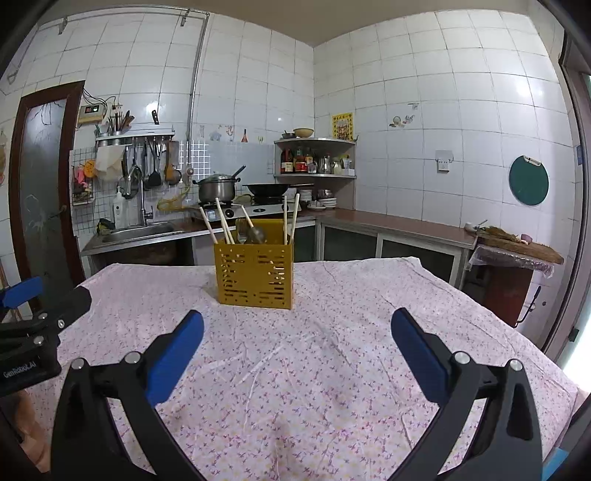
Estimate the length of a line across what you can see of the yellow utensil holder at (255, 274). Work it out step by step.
Actual size ≈ 15.5 cm
Edges: (215, 263), (293, 264)
Size in pixels = √((293 − 215)² + (264 − 263)²) = 78 px
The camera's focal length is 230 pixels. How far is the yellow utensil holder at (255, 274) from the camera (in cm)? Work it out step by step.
Depth = focal length × actual size ÷ size in pixels = 230 × 15.5 ÷ 78 = 45.7 cm
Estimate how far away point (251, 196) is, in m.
1.875
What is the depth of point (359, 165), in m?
1.961
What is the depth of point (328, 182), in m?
2.208
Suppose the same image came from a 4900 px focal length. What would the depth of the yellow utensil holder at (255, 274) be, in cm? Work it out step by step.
Depth = focal length × actual size ÷ size in pixels = 4900 × 15.5 ÷ 78 = 973.7 cm
